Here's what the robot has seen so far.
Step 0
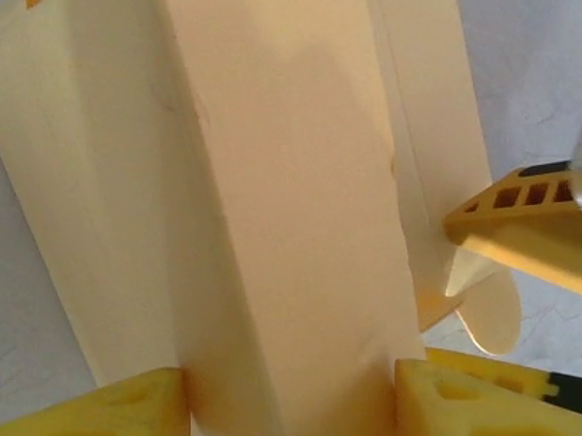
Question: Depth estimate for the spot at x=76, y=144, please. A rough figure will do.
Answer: 10 centimetres.

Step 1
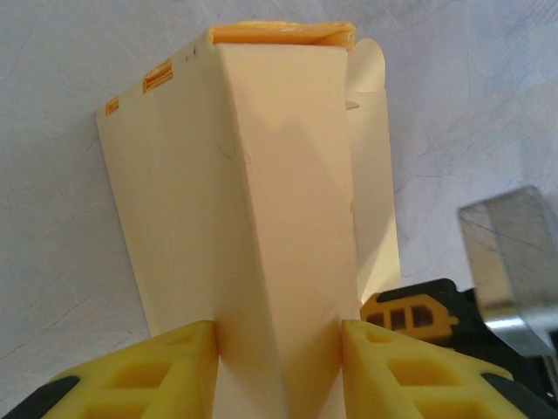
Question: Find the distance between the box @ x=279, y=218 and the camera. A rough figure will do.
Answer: 7 centimetres.

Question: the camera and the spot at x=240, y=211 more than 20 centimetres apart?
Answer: No.

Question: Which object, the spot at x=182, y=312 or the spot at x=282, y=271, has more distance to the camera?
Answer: The spot at x=182, y=312.

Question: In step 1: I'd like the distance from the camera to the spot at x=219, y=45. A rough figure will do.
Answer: 6 centimetres.

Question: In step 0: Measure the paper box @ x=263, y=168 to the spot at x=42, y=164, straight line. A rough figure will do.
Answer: 7 centimetres.

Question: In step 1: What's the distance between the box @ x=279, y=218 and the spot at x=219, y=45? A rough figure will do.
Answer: 4 centimetres.

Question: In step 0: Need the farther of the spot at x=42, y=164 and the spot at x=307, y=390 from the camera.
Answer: The spot at x=42, y=164.

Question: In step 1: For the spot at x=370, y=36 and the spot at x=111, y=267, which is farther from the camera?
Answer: The spot at x=370, y=36.

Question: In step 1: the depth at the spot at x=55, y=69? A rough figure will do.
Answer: 13 centimetres.

